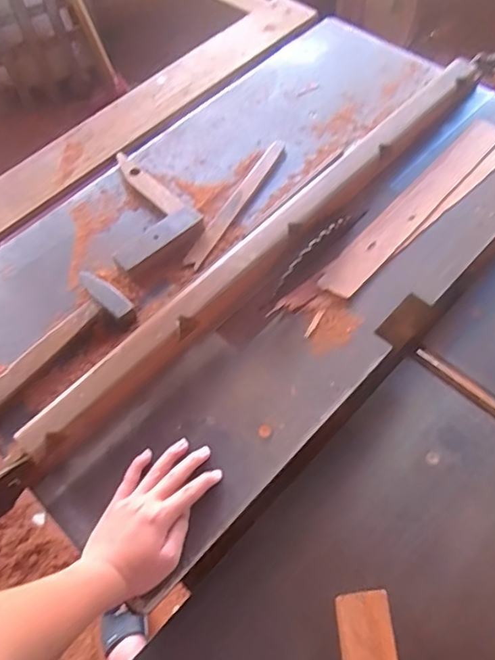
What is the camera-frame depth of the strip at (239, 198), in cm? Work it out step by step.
Opposite edges: (283, 141), (188, 266)
True size across the line of sight ≈ 22.2 cm
Size in the image = √((283 − 188)² + (266 − 141)²) = 157 px
Focal length ≈ 540 px
Depth = focal length × true size ÷ size in the image = 540 × 22.2 ÷ 157 = 76.4 cm
